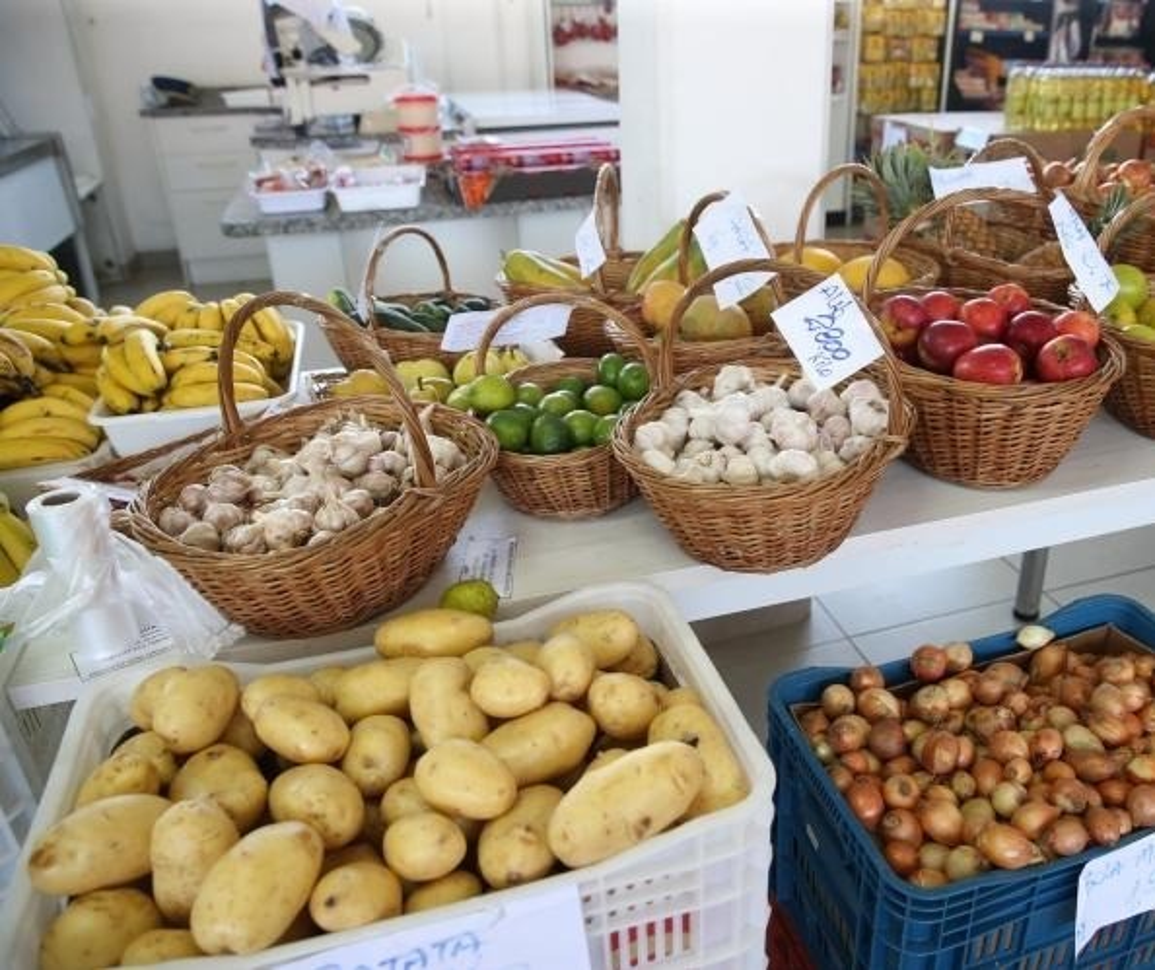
Q1. Which has the lower depth value, the bunch of bananas @ x=187, y=354 or the spot at pixel x=656, y=768?
A1. the spot at pixel x=656, y=768

Q2. depth check: the pile of apples @ x=990, y=337 beyond the wicker basket @ x=345, y=556?
A2. yes

Q3. How much farther away does the pile of limes @ x=557, y=407 sit than the potato @ x=625, y=803?
A3. about 0.49 meters

Q4. Give me the difference in range between the spot at pixel x=516, y=395 and the pile of garlic @ x=302, y=488, the first being farther.
A4. about 0.22 meters

Q5. How far is the spot at pixel x=774, y=370 from me, looking through this camera?
A5. about 1.58 meters

Q6. Roughly how far is the pile of limes @ x=557, y=407 from the wicker basket @ x=345, y=556 in the actual scene?
A6. about 0.36 meters

Q7. Give the depth of the spot at pixel x=1105, y=782 relative to the camera.
A7. about 1.43 meters

